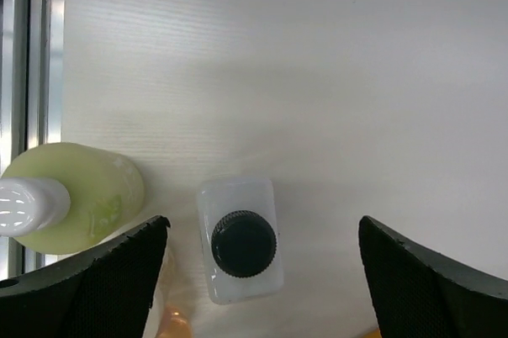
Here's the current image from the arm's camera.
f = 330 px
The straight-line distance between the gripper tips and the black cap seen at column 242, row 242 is 2.8 cm.
